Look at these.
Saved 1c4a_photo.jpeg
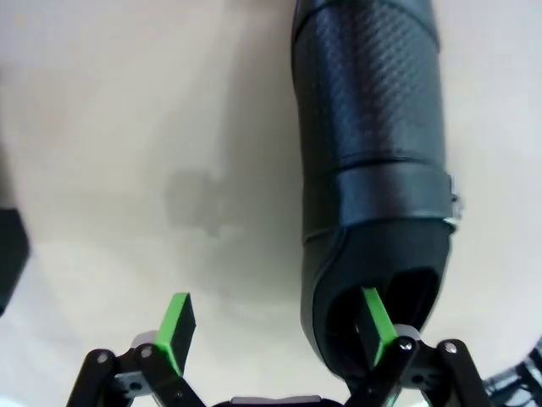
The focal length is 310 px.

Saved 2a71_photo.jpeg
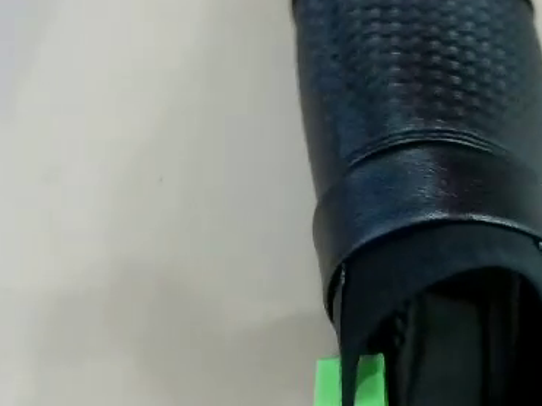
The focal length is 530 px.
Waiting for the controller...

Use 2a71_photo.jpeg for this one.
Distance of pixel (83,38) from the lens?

21.7cm

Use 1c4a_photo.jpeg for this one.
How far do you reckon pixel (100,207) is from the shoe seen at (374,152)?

17.9cm

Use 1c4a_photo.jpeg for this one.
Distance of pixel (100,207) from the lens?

19.3cm

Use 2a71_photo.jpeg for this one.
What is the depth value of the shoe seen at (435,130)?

13.1cm

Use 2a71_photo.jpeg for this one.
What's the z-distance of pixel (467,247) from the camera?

11.3cm

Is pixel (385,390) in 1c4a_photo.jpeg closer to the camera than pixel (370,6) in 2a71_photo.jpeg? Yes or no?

yes

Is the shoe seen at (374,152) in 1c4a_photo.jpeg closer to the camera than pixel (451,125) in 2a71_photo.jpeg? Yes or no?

yes

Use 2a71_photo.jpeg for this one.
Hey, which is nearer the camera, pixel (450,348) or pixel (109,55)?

pixel (450,348)

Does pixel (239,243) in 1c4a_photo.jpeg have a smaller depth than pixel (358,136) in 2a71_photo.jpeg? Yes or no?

no

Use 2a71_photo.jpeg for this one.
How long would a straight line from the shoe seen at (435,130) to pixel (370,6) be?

4.5cm

